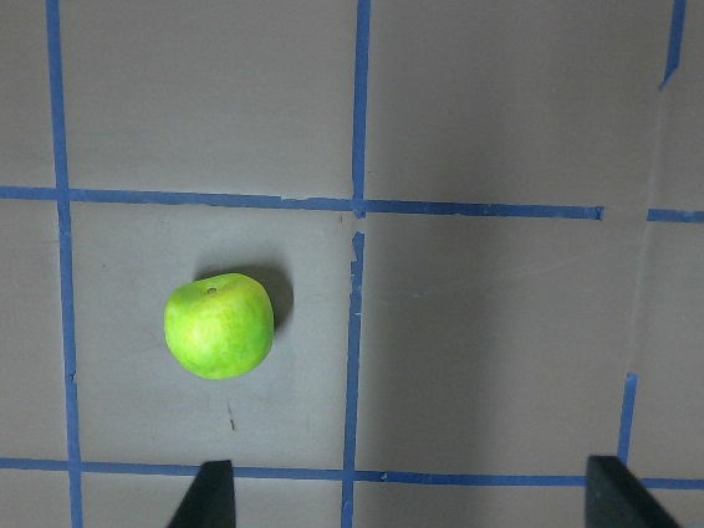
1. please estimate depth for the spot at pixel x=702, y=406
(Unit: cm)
Around 49.4 centimeters.
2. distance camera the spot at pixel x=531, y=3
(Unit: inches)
Around 17.3 inches.
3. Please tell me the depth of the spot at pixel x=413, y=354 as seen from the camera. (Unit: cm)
Around 49.0 centimeters.
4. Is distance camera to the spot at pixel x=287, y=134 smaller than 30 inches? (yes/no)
Yes.
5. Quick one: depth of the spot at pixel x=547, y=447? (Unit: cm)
Around 50.2 centimeters.
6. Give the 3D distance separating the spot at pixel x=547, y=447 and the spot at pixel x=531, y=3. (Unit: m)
Around 0.368 meters.
